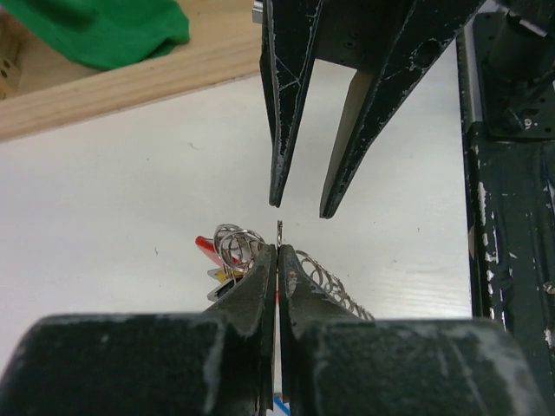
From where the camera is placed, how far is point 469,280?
29.5cm

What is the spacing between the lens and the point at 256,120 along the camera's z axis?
41.4cm

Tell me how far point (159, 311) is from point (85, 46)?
36.7 cm

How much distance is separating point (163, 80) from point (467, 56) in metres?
0.378

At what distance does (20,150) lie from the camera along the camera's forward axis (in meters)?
0.455

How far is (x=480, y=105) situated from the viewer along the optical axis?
37.1 cm

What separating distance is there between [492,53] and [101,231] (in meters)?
0.475

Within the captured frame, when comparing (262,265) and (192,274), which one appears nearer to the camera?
(262,265)

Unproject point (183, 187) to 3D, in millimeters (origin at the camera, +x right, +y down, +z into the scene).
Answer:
(-113, -23, 386)

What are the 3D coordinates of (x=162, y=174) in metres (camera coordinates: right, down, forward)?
(-0.142, -0.039, 0.399)

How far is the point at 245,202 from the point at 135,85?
0.220 metres

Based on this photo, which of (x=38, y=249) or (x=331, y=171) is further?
(x=38, y=249)

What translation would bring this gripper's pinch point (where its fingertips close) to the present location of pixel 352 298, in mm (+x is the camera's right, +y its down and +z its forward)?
(65, 62, 153)

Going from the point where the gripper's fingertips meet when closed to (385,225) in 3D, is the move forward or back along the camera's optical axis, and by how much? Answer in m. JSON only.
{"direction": "forward", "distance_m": 0.180}

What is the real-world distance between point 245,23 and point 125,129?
0.768 ft

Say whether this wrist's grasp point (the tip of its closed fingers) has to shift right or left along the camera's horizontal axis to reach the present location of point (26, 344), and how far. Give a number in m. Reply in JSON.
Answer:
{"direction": "left", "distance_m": 0.023}

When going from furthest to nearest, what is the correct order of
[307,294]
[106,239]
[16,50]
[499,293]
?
1. [16,50]
2. [106,239]
3. [499,293]
4. [307,294]

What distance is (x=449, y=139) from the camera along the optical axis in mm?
362

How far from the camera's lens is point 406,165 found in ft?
1.168

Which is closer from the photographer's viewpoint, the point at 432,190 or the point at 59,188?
the point at 432,190

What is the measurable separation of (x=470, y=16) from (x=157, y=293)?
327mm

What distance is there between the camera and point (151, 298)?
33.1 cm

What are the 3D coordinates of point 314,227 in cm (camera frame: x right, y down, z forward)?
(3.2, 2.0, 34.0)

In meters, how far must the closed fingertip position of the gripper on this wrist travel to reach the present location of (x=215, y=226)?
0.219

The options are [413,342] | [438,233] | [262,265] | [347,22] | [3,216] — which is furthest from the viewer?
[3,216]

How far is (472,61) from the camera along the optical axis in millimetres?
401

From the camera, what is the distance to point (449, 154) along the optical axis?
1.163 ft
